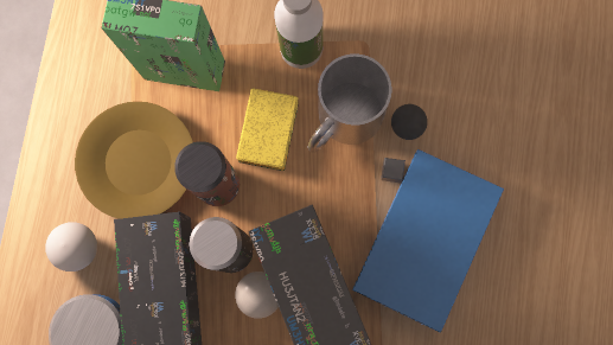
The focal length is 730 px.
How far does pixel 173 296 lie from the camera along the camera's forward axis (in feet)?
2.578

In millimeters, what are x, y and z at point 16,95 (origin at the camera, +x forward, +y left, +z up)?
(1573, 630, 167)

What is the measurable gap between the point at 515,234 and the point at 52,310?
551 mm

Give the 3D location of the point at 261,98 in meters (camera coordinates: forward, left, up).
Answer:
(0.864, 0.054, 0.088)

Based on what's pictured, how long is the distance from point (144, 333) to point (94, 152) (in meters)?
0.232

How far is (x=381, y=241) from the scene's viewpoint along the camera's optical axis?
0.834 m

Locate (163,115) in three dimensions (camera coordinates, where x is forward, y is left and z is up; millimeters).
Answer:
(872, 172, 68)

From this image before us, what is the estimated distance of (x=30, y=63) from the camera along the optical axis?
158.4 cm

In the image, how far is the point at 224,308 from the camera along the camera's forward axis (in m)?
0.850

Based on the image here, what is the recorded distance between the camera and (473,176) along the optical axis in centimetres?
84.4

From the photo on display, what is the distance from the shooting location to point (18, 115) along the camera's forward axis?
156.6cm

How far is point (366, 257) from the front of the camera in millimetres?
848

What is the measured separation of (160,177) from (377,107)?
27.5 cm

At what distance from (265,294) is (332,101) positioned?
0.248 m

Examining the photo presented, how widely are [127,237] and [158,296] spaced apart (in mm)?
73

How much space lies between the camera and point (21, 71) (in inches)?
62.26

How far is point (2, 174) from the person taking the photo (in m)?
1.545
